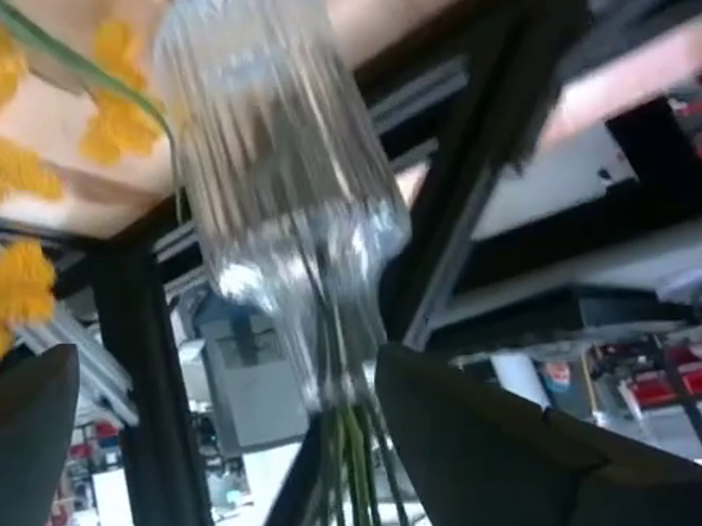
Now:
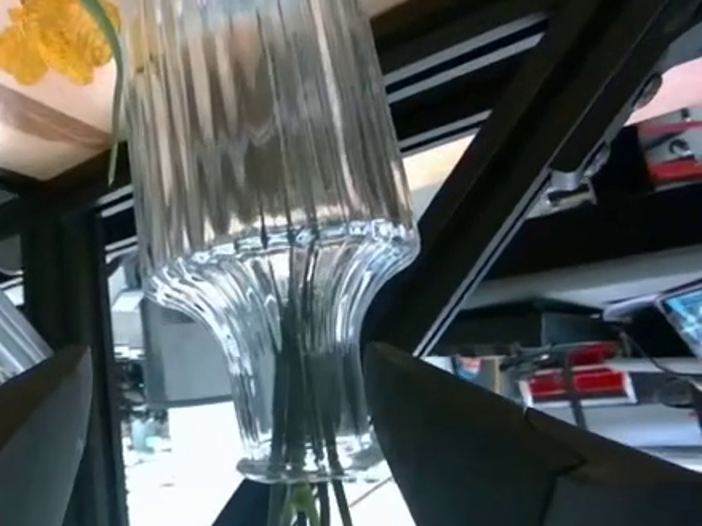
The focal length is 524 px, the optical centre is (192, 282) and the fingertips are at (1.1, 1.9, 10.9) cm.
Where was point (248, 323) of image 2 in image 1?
[290, 294]
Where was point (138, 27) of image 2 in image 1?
[179, 100]
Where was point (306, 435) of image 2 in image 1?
[344, 374]
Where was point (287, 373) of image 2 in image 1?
[325, 327]
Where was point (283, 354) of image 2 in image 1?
[320, 313]
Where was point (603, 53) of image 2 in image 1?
[510, 83]
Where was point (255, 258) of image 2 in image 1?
[287, 239]
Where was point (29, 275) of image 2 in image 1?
[105, 319]
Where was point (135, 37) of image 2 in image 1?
[178, 107]
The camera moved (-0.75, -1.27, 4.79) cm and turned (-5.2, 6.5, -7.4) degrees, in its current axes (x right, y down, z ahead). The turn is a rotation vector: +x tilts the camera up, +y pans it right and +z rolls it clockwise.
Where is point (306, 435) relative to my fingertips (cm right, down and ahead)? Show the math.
Same point in image 1: (344, 374)
Lens distortion: small
Without the rotation = (344, 374) rotated by (5.2, -6.5, 7.4) degrees = (270, 338)
Shift in y = 338 − 435 = -97 px
Pixels from centre = 338 − 282 = 56 px
Depth = (focal length × move down − pixels from centre × move ahead) / shift = (524 × (-1.27) − 56 × 4.79) / (-97) = (-665.48 − 268.24) / (-97) = -933.72 / (-97) = 9.6 cm
Right of the camera = (x − centre x) × depth / focal length = (306 − 192) × 9.6 / 524 = 2.1 cm
Down from the camera = (y − centre y) × depth / focal length = (435 − 282) × 9.6 / 524 = 2.8 cm
From the fingertips = (right, down, depth) − fingertips = (2.1, 2.8, 9.6) − (1.1, 1.9, 10.9) = (1.0, 0.9, -1.3) cm
Between the fingers? yes
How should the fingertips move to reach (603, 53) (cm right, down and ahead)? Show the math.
Same point in image 1: (510, 83)
Lens distortion: small
Without the rotation = (510, 83) rotated by (5.2, -6.5, 7.4) degrees = (468, 80)
Shift in x = 468 − 603 = -135 px
Pixels from centre = 468 − 192 = 276 px
Depth = (focal length × move right − pixels from centre × move ahead) / shift = (524 × (-0.75) − 276 × 4.79) / (-135) = (-393 − 1322.04) / (-135) = -1715.04 / (-135) = 12.7 cm
Right of the camera = (x − centre x) × depth / focal length = (603 − 192) × 12.7 / 524 = 10.0 cm
Down from the camera = (y − centre y) × depth / focal length = (53 − 282) × 12.7 / 524 = -5.6 cm
From the fingertips = (right, down, depth) − fingertips = (10.0, -5.6, 12.7) − (1.1, 1.9, 10.9) = (8.9, -7.5, 1.8) cm
Between the fingers? no
